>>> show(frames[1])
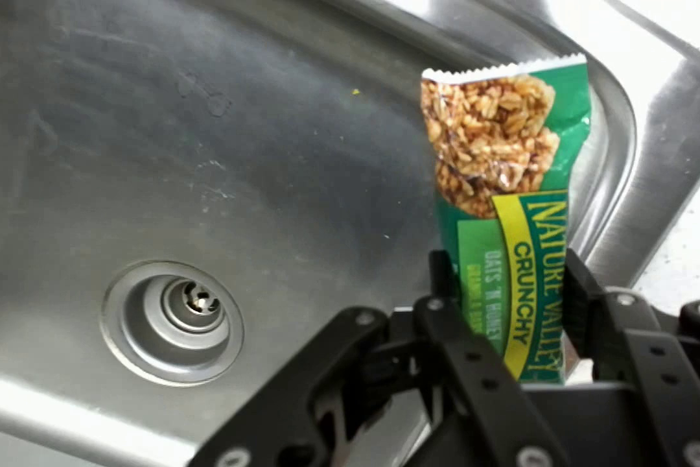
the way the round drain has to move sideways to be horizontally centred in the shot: right.
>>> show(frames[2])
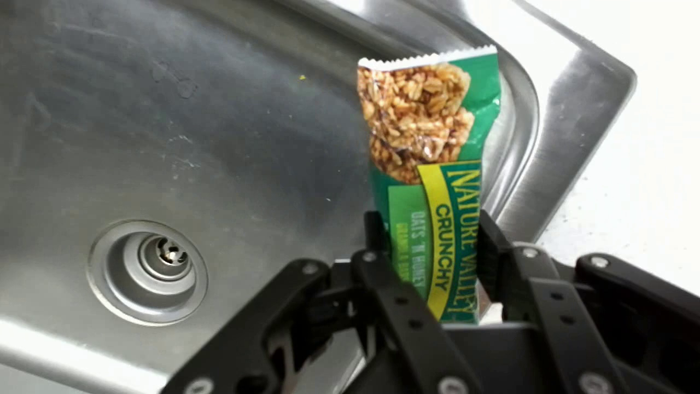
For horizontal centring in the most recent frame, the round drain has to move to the right.
